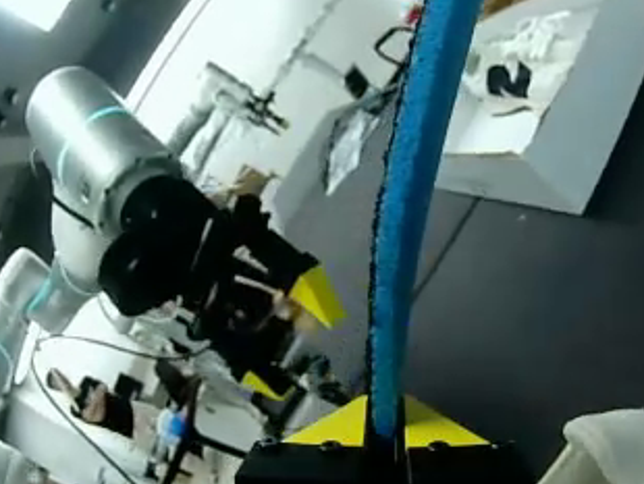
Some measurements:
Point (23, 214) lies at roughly four hundred thirty-three centimetres from the camera.
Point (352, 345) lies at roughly seventy-two centimetres from the camera.
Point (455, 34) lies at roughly six centimetres from the camera.
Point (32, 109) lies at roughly thirty-seven centimetres from the camera.
